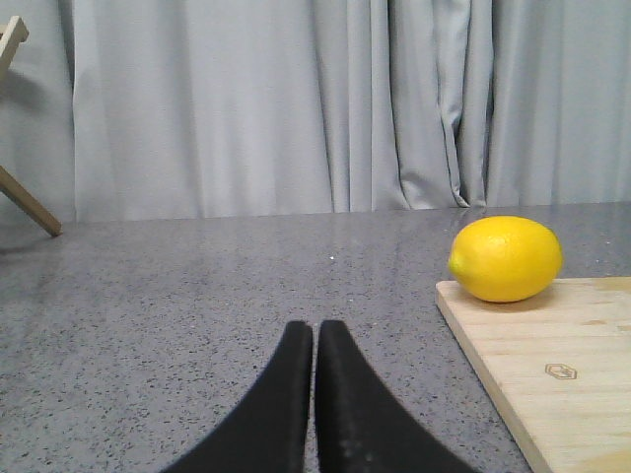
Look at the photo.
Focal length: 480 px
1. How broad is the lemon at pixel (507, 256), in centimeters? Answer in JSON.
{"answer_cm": 8.1}
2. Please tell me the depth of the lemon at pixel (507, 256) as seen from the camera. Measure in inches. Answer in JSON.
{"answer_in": 13.4}
